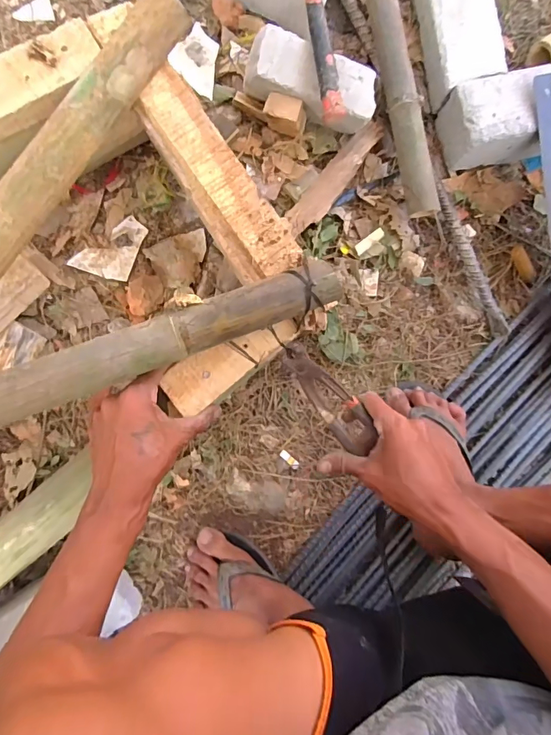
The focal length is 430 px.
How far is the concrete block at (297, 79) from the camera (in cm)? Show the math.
Opposite edges: (248, 55), (375, 105)
Actual size: about 19.1 cm
Size in the image = sqrt((375 - 248)^2 + (105 - 55)^2) = 136 px
Depth = focal length * actual size / size in the image = 430 * 19.1 / 136 = 60.4 cm
